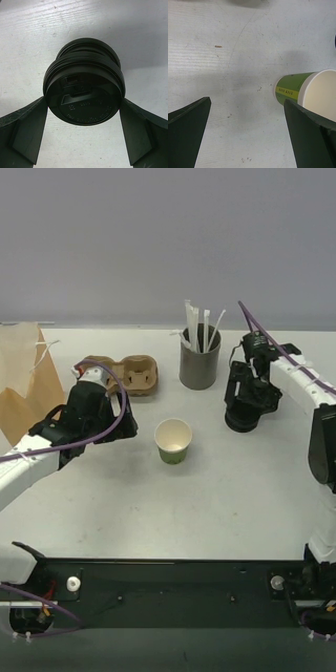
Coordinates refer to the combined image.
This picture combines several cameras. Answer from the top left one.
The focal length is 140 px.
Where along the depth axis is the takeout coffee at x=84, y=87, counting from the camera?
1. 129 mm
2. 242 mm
1. 129 mm
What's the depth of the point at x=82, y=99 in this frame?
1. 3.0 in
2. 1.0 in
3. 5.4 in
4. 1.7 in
3. 5.4 in
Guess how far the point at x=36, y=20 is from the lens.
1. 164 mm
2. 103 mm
1. 164 mm
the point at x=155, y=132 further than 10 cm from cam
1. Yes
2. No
2. No
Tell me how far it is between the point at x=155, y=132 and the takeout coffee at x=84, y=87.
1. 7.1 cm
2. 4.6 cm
1. 7.1 cm
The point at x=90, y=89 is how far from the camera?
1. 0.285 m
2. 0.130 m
2. 0.130 m
